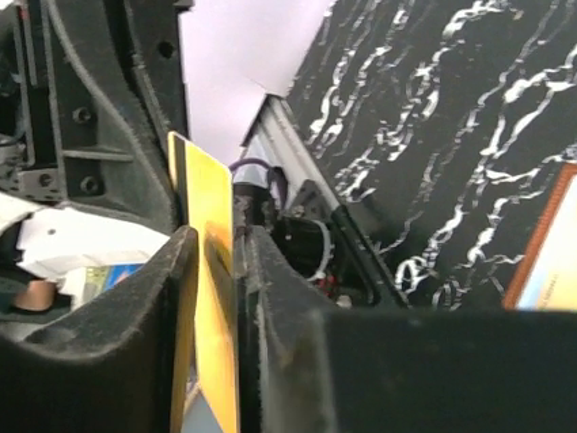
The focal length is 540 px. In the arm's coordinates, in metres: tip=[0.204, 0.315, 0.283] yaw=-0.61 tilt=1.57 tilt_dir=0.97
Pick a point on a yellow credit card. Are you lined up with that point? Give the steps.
Yellow credit card: pixel (200, 178)
Where the gripper would land if it went straight down: (216, 233)
Error right in the picture ~ 0.006 m, after correcting for the viewing angle (in raw pixels, the point is left of the landing spot)
Error up in the picture ~ 0.013 m
Picture right, in the arm's axes = (cos(yaw), sin(yaw)) = (cos(-0.61), sin(-0.61)) = (0.820, -0.573)
Picture up, in the arm's axes = (-sin(yaw), cos(yaw)) = (0.573, 0.820)
Move = error right * picture right + error up * picture up = 0.006 * (0.820, -0.573) + 0.013 * (0.573, 0.820) = (0.012, 0.007) m
New position = tip + move = (0.204, 0.315) + (0.012, 0.007) = (0.216, 0.322) m
Distance to move = sqrt(0.012**2 + 0.007**2) = 0.014 m
Lined up (within 0.02 m)? 0.014 < 0.02, so yes
